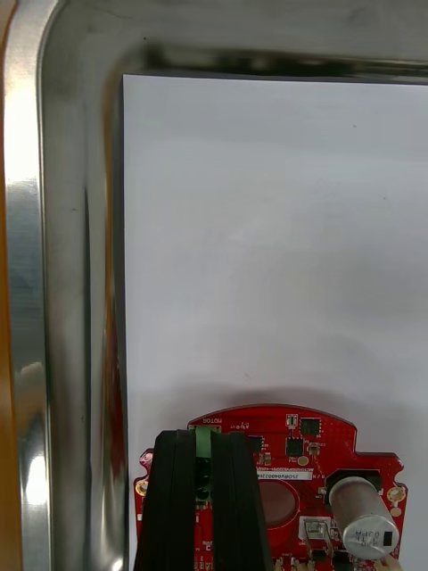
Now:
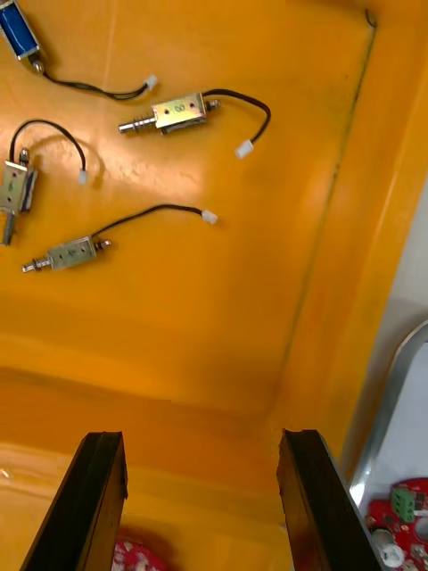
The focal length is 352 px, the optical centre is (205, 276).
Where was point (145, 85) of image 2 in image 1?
out of view
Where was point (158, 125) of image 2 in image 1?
out of view
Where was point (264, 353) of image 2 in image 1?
out of view
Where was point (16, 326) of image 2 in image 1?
out of view
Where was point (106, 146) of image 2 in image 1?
out of view
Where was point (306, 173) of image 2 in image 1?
out of view
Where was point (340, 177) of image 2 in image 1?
out of view
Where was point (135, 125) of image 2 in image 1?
out of view
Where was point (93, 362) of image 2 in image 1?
out of view
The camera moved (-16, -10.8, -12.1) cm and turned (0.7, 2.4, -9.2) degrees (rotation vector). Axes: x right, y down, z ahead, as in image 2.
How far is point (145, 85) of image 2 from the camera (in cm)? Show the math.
Match in image 1: out of view, so can't triangulate
Estimated depth ≈ 20.4 cm
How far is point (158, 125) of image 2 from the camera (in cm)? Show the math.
Match in image 1: out of view, so can't triangulate
Estimated depth ≈ 20.2 cm
